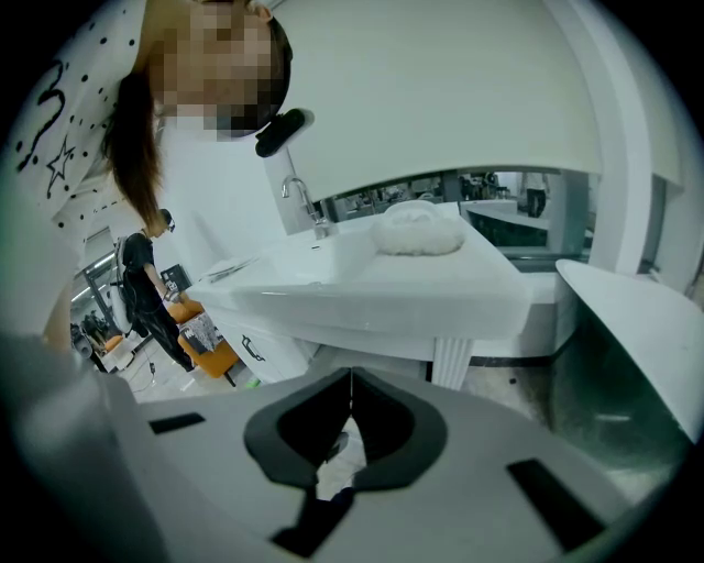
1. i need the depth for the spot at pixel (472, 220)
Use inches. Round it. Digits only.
48
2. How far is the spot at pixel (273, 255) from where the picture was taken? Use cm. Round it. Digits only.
76
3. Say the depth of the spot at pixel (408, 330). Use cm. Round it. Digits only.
15
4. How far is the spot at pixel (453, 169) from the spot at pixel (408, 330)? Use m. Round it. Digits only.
0.75
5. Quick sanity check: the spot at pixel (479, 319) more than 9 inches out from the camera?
no
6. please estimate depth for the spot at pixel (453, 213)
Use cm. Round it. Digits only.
44
